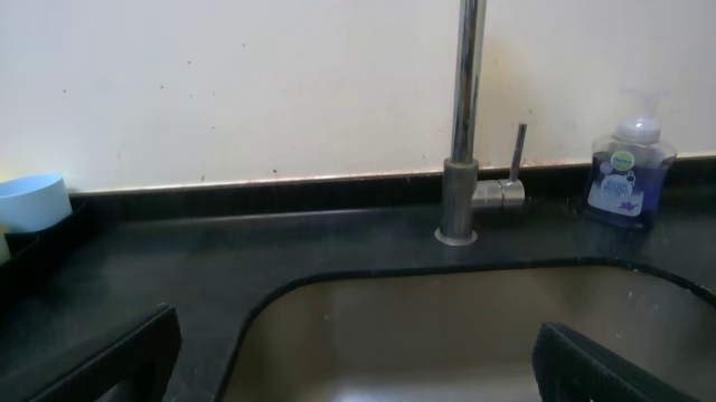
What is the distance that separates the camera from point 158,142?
1.584 feet

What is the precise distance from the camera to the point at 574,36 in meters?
0.445

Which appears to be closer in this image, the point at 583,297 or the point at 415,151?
the point at 583,297

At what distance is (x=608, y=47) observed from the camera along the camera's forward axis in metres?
0.451

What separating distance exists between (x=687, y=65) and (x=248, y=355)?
61.6cm

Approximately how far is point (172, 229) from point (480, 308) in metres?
0.395

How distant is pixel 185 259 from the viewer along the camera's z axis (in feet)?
1.374

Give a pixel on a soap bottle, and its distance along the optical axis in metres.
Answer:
(632, 168), 0.407 metres

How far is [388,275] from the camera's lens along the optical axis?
1.257 feet

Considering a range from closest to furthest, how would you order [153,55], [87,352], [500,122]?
[87,352], [153,55], [500,122]

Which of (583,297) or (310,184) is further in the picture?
(310,184)

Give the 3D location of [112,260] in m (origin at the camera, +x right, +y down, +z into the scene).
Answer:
(-0.285, 0.066, 0.425)

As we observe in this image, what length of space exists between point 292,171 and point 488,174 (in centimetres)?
26.7

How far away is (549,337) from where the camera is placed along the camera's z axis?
3.58 inches

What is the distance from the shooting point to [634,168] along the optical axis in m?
0.406

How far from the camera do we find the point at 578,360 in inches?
3.11

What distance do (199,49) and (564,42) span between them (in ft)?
1.457

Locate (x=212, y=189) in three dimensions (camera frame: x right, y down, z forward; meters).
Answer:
(-0.194, -0.021, 0.492)
